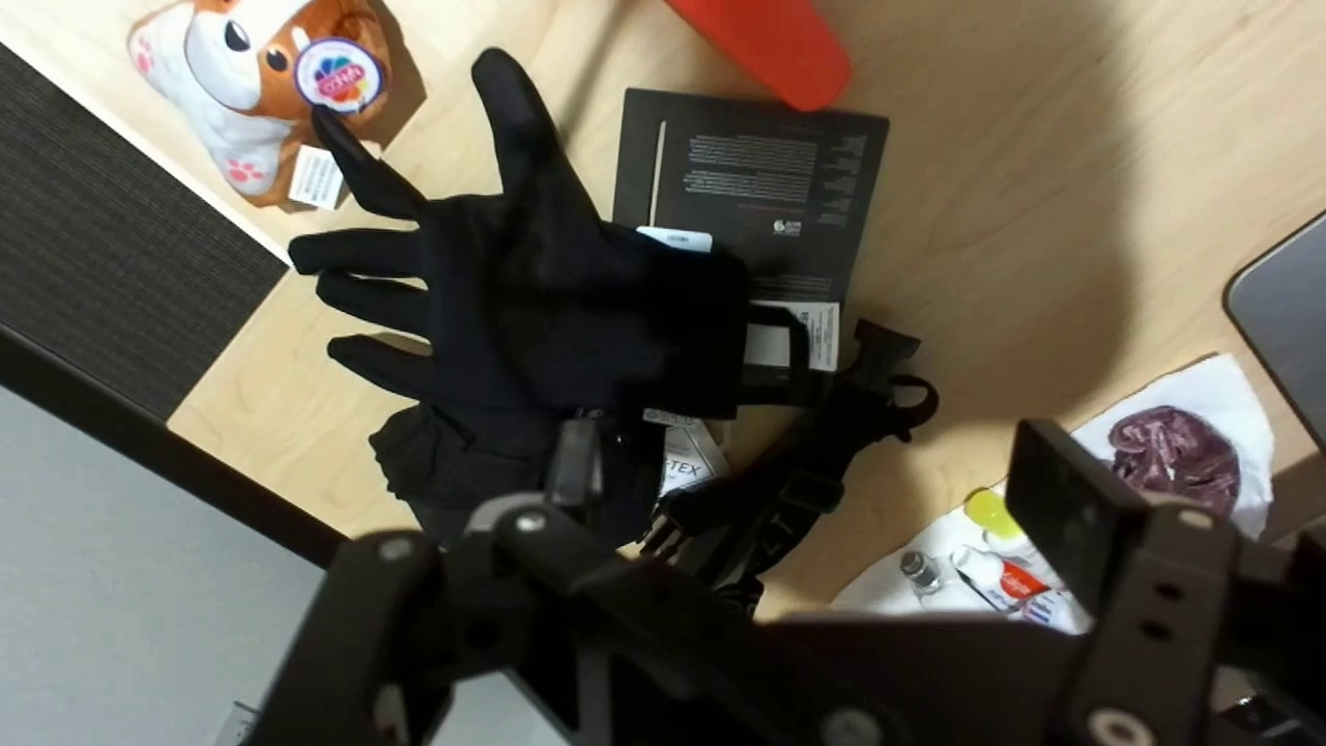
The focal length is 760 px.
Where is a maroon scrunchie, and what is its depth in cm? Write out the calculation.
Pixel: (1177, 460)
Edge pixels: (1110, 434), (1239, 474)
Span in pixels = √((1239 - 1110)² + (474 - 434)²) = 135 px
Physical span ≈ 7.5 cm
Depth = focal length × physical span / span in pixels = 760 × 7.5 / 135 = 42.2 cm
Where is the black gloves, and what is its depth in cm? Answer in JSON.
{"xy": [580, 310], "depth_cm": 35.6}
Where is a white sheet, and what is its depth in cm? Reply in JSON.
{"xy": [1247, 422], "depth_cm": 43.4}
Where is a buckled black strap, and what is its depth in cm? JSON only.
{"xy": [794, 488], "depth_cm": 42.8}
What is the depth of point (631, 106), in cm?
34.9
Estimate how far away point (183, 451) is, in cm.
133.1
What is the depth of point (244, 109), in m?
0.357
